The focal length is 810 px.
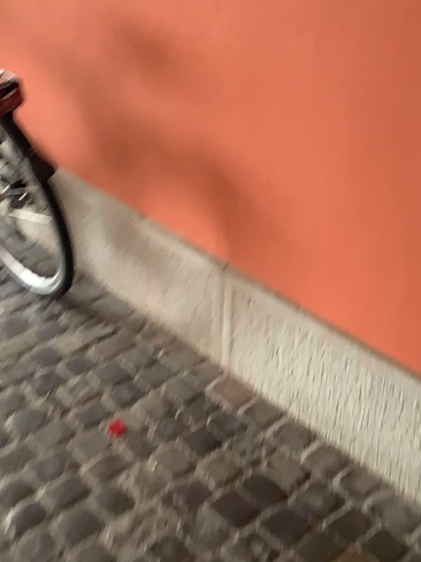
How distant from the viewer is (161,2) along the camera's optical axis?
1900 mm

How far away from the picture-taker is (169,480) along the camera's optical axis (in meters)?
1.94

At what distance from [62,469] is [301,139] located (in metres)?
0.96

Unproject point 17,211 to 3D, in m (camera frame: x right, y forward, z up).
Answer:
(-0.57, 2.32, 0.20)

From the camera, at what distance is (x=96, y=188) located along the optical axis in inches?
94.6

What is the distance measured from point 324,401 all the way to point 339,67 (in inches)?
31.9

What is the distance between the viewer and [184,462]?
199 cm

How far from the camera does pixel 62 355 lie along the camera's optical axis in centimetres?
234

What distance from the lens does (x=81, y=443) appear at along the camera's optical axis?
2.04m

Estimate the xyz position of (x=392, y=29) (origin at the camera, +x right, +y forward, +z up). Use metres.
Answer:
(0.33, 1.47, 0.46)

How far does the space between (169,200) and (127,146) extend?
20 cm

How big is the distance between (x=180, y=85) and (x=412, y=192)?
0.67m

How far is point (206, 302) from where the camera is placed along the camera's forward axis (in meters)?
2.19

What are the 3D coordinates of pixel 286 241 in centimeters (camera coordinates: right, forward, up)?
(18, 190, 9)

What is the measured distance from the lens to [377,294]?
176 cm

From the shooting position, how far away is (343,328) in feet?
6.14
